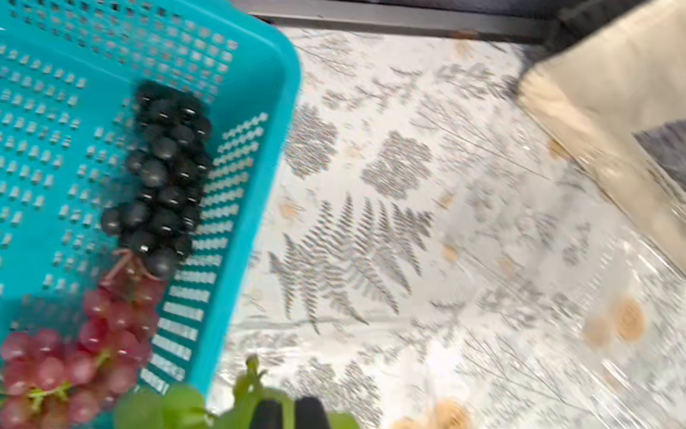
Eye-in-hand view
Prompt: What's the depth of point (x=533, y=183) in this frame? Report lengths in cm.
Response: roughly 55 cm

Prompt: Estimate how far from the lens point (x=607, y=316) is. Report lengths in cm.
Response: roughly 56 cm

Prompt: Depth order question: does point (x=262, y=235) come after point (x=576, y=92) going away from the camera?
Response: no

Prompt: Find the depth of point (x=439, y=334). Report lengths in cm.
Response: roughly 49 cm

